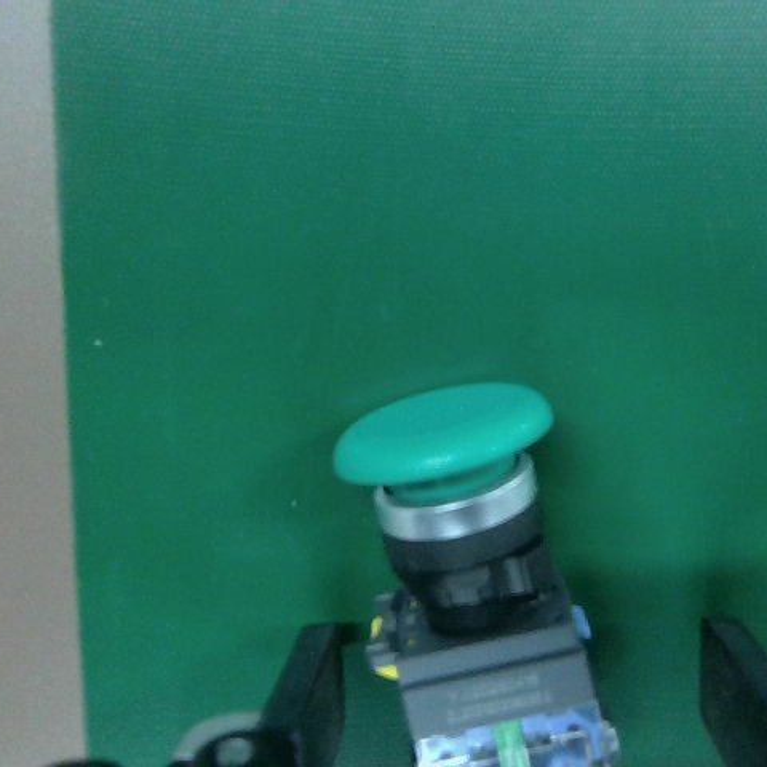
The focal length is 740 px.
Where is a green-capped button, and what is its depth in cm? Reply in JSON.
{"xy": [437, 446], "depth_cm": 12.8}
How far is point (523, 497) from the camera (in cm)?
13.3
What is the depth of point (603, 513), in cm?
14.6
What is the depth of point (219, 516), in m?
0.142
